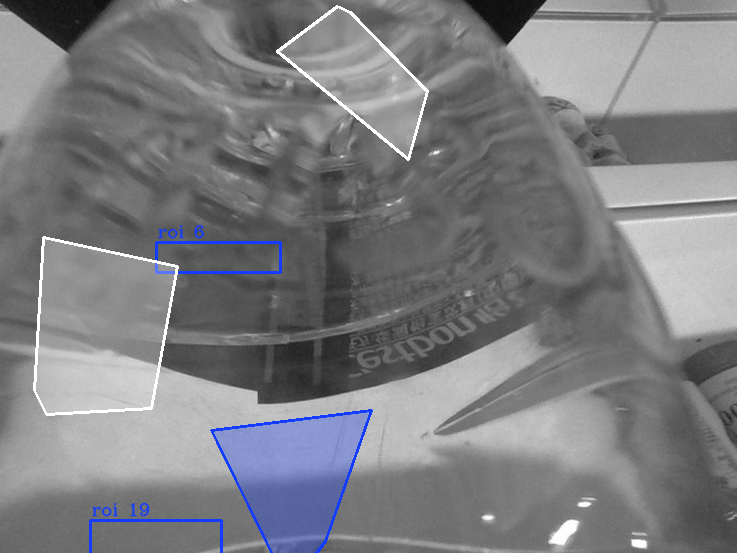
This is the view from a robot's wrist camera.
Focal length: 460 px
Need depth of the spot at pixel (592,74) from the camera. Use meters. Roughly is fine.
Close to 0.51m.
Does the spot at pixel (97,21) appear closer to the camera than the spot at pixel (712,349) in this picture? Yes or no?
yes
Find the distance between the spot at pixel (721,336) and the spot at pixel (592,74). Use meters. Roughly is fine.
Best guess: 0.30m.
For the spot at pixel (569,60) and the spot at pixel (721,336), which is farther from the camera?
The spot at pixel (569,60).
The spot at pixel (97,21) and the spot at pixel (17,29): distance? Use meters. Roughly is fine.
The distance is about 0.43m.
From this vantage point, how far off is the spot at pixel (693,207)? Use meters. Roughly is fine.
About 0.26m.
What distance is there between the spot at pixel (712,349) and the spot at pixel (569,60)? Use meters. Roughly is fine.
The distance is about 0.32m.
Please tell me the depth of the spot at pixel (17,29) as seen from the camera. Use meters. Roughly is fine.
Looks like 0.39m.
